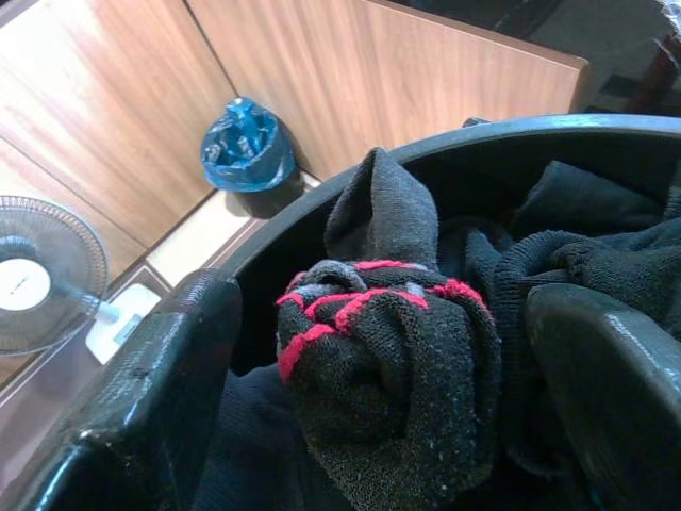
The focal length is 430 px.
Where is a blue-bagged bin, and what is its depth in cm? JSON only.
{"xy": [247, 144], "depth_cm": 116.5}
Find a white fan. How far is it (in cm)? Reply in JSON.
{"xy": [32, 281], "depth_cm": 82.2}
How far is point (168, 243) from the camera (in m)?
1.26
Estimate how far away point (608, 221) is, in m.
0.18
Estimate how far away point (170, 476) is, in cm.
6.4
